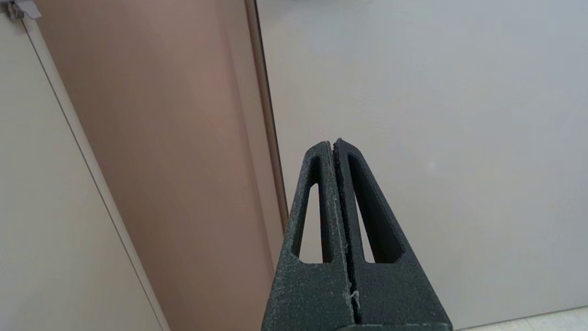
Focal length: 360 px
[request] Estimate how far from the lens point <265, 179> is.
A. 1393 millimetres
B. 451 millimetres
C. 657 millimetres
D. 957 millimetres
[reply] C. 657 millimetres
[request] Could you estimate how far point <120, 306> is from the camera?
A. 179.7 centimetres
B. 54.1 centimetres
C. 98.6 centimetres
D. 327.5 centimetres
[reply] B. 54.1 centimetres
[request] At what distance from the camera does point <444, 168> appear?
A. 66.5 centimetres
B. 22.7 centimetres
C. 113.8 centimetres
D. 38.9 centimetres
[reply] A. 66.5 centimetres
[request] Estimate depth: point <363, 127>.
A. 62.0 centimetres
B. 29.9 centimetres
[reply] A. 62.0 centimetres
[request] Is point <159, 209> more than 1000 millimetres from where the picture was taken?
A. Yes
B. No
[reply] B. No
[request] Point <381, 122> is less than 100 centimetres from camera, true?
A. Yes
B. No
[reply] A. Yes
